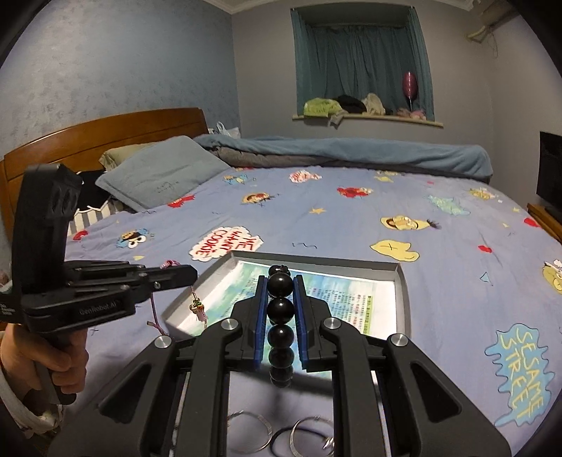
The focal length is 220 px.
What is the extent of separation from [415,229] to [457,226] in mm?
135

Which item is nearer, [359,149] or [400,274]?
[400,274]

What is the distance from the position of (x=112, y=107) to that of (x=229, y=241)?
4.471 ft

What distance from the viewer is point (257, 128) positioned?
233.8 centimetres

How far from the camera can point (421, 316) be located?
0.22 meters

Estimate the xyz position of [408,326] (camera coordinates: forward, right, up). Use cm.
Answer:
(18.3, 13.8, -10.1)

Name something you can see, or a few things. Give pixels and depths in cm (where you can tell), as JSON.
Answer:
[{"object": "cord", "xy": [198, 306]}, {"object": "pillow", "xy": [165, 172], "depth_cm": 90.9}, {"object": "dark ring", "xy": [295, 436]}, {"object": "black bead bracelet", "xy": [280, 309]}]

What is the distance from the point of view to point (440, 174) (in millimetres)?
840

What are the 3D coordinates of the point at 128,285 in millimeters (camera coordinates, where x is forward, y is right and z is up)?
(111, -96, -35)

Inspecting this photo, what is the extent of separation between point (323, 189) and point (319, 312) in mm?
734

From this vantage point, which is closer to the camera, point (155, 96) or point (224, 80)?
point (155, 96)

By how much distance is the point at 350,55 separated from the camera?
1979mm

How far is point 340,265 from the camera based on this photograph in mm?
319

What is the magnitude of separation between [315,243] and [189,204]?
0.51 metres

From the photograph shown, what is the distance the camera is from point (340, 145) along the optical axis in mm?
1063

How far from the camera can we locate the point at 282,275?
115 millimetres

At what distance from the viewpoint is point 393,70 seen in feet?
6.13
